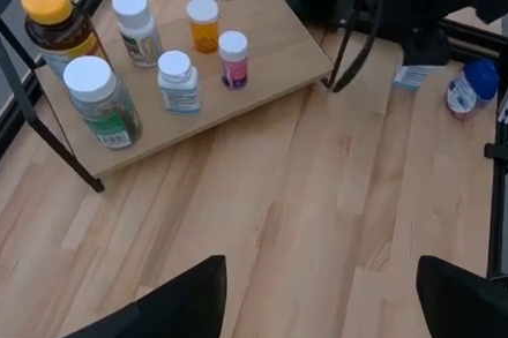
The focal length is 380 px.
**Which vertical edge of the picture, right or left, is furthest from the white cap seen at <89, 76>?**
right

**From the camera's view, can you rule out the white cap seen at <89, 76> being to the left of the white-capped bottle seen at <177, 70>?**
no

**After turning this image 90 degrees to the right, is the white-capped bottle seen at <177, 70> in the top or bottom half?**
top

